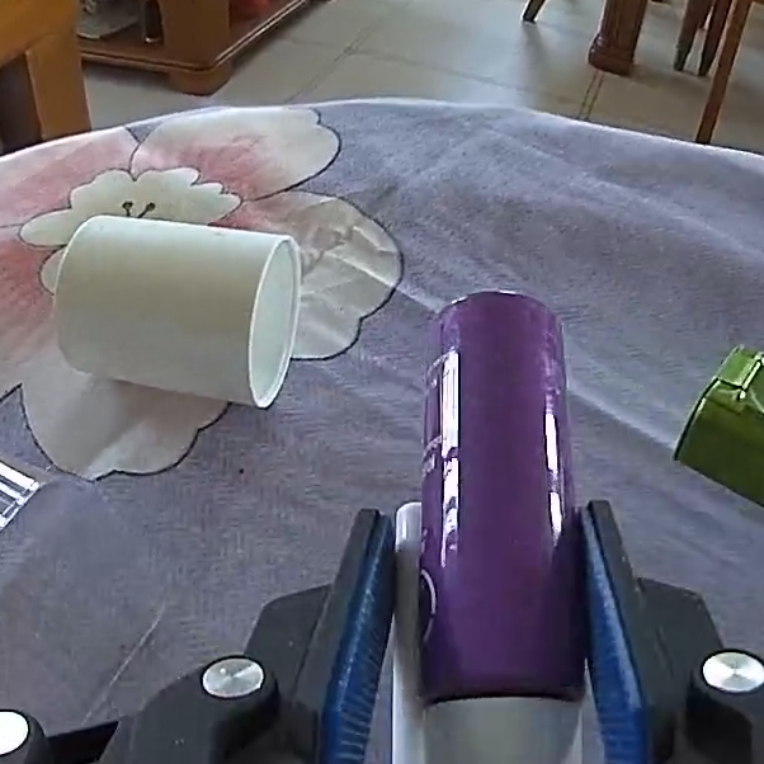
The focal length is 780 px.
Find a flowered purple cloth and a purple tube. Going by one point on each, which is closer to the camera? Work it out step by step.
Flowered purple cloth: pixel (174, 513), depth ≈ 16.1 cm
Purple tube: pixel (499, 559), depth ≈ 10.6 cm
Compare the depths: 10.6 < 16.1
Answer: purple tube
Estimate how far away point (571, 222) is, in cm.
24.4
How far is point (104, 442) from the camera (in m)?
0.17
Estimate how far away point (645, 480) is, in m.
0.18
